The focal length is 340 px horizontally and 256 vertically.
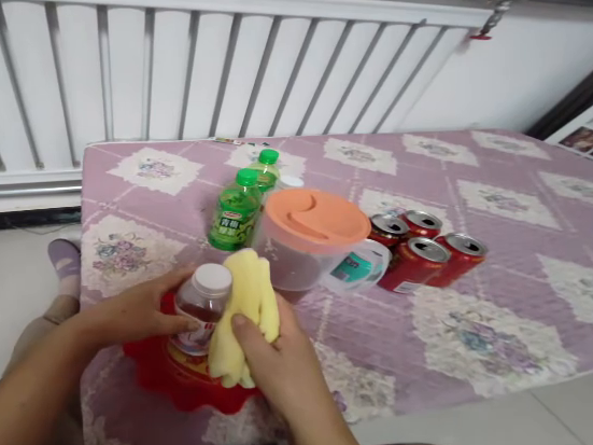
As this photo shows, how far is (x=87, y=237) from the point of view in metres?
0.521

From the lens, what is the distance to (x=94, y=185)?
2.092ft

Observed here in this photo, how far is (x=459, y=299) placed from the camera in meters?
0.677

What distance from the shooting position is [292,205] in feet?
1.462

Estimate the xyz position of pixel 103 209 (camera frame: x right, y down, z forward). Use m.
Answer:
(-0.361, -0.025, 0.583)

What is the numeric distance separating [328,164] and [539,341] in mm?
565

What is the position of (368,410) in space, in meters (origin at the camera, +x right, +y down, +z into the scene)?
(0.068, 0.276, 0.480)

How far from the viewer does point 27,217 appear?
3.122ft

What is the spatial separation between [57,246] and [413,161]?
1066mm

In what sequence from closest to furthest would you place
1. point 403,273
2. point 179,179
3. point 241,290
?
1. point 241,290
2. point 403,273
3. point 179,179

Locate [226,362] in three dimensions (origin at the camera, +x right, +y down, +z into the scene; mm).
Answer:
(-64, 164, 325)

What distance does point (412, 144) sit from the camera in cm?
121.7

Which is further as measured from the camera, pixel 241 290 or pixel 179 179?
pixel 179 179

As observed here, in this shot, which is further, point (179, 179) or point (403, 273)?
point (179, 179)

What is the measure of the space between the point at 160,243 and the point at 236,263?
261 millimetres

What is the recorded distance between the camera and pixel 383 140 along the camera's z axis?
3.922 feet

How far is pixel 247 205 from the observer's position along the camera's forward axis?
0.571 meters

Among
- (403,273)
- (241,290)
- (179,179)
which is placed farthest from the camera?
(179,179)

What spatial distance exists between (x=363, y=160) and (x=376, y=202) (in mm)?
244

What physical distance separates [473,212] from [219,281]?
73.6cm

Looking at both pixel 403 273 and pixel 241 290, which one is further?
pixel 403 273

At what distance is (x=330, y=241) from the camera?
0.415m

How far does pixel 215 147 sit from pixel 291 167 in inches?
8.55
